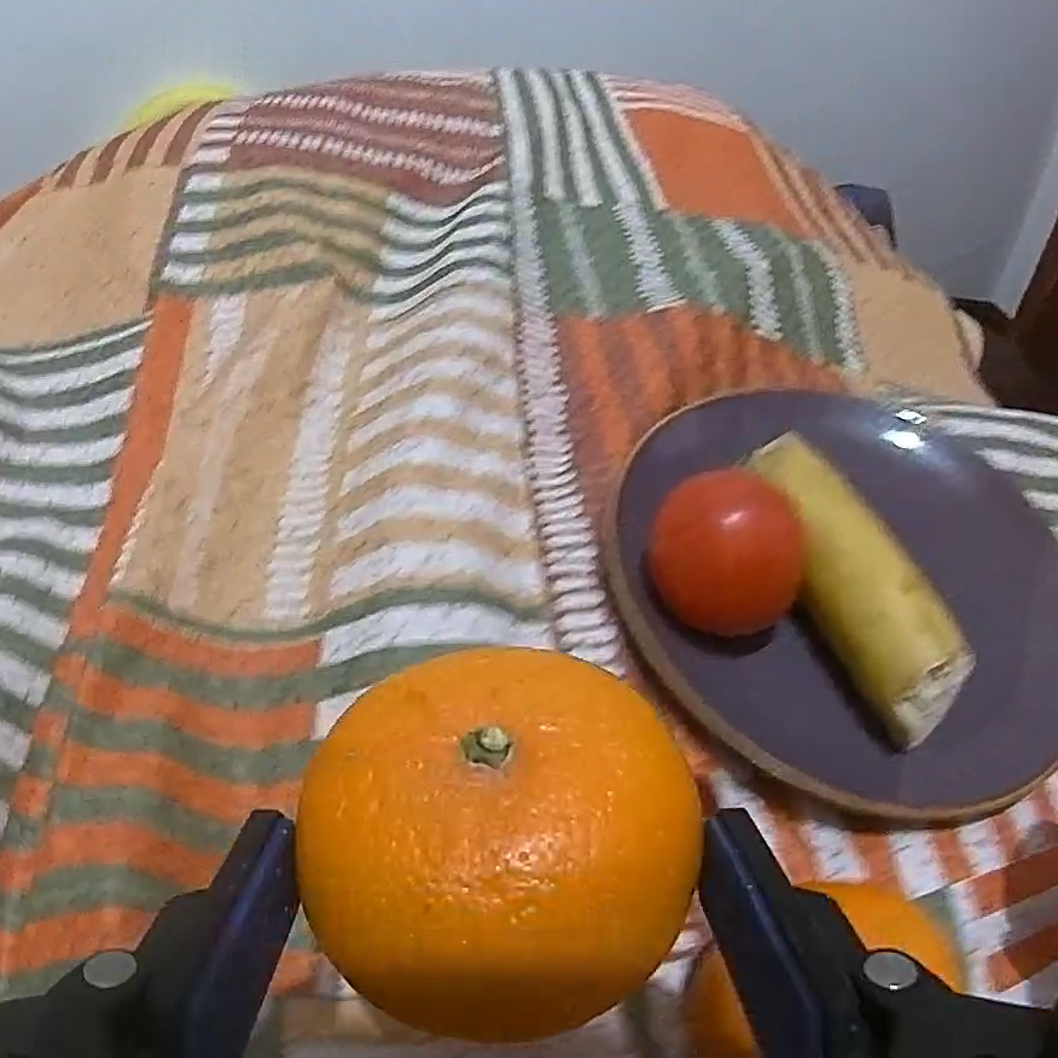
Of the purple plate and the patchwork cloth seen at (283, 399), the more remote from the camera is the patchwork cloth.
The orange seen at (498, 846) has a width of 6 cm.
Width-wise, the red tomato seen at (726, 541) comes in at 5 cm.
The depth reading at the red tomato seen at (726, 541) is 21 cm.
